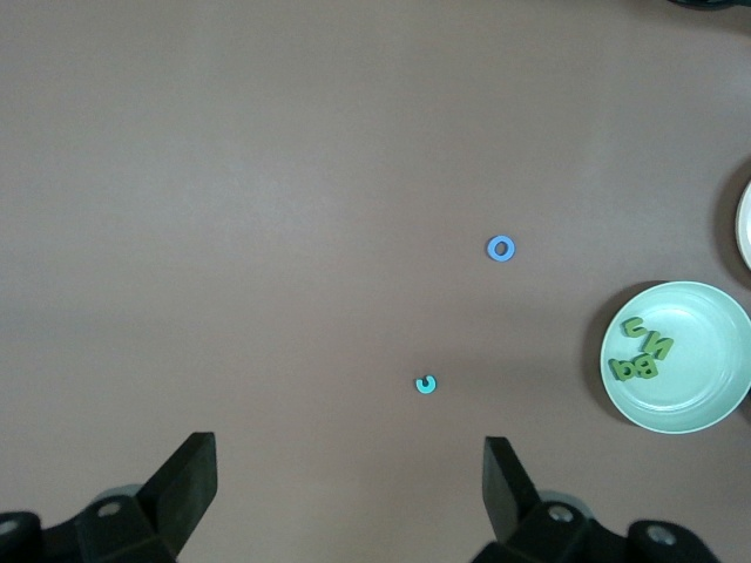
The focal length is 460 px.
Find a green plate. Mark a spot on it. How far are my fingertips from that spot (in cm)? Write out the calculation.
Where the fingertips would meet: at (350, 458), depth ≈ 16.4 cm
Green plate: at (697, 381), depth ≈ 59.4 cm
Ahead = object depth − fingertip depth = 59.4 − 16.4 = 43.0 cm
Right of the fingertips ≈ 43.0 cm
Down from the fingertips ≈ 6.3 cm
Total distance = √(ahead² + right² + down²) = √(43.0² + 43.0² + 6.3²) = 61.1 cm
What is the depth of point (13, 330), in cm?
61.2
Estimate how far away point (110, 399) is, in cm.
61.7
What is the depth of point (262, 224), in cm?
59.4
